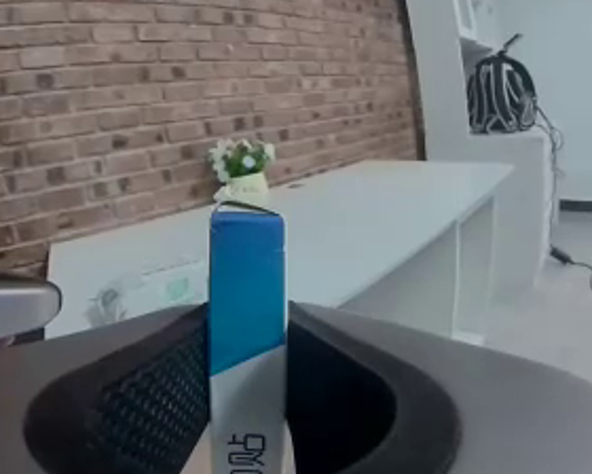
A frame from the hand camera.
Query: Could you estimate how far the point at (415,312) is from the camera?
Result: Approximately 98.9 centimetres.
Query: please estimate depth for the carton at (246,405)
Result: 11.2 centimetres.
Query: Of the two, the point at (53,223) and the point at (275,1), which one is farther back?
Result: The point at (275,1) is farther.
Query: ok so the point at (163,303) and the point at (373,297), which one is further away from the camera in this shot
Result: The point at (373,297) is further away.
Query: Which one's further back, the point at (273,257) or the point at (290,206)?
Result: The point at (290,206) lies farther out.
